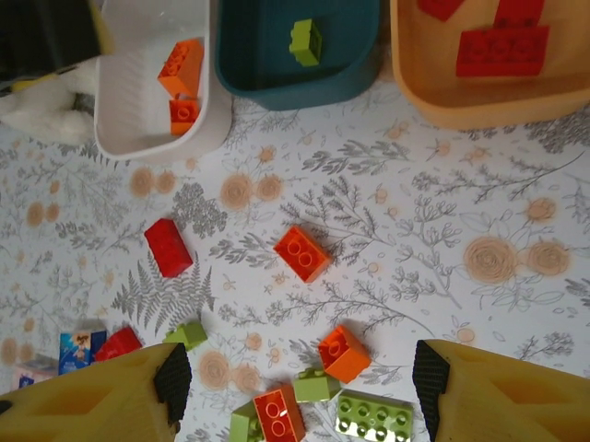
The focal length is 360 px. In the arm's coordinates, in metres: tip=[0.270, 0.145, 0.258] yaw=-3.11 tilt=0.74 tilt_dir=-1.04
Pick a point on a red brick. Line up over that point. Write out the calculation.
Red brick: pixel (167, 247)
Going straight down, the gripper lands at: (411, 310)
Error right in the image ≈ -0.258 m
Error up in the image ≈ 0.070 m
Image right, in the arm's axes = (cos(yaw), sin(yaw)) = (cos(-3.11), sin(-3.11)) = (-1.000, -0.032)
Image up, in the arm's axes = (-sin(yaw), cos(yaw)) = (0.032, -1.000)
Move = error right × image right + error up × image up = -0.258 × (-1.000, -0.032) + 0.070 × (0.032, -1.000) = (0.260, -0.062) m
Target = tip + move = (0.270, 0.145) + (0.260, -0.062) = (0.530, 0.083) m
Length of the move = √(0.260² + (-0.062)²) = 0.267 m
Lined up to begin with (within 0.02 m)? 0.267 ≥ 0.02, so no
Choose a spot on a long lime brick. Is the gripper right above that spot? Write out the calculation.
Long lime brick: pixel (374, 416)
Going straight down, the gripper lands at: (411, 310)
Error right in the image ≈ -0.036 m
Error up in the image ≈ -0.088 m
Image right, in the arm's axes = (cos(yaw), sin(yaw)) = (cos(-3.11), sin(-3.11)) = (-1.000, -0.032)
Image up, in the arm's axes = (-sin(yaw), cos(yaw)) = (0.032, -1.000)
Move = error right × image right + error up × image up = -0.036 × (-1.000, -0.032) + (-0.088) × (0.032, -1.000) = (0.033, 0.089) m
Target = tip + move = (0.270, 0.145) + (0.033, 0.089) = (0.303, 0.234) m
Length of the move = √(0.033² + 0.089²) = 0.095 m
Lined up (within 0.02 m)? 0.095 ≥ 0.02, so no
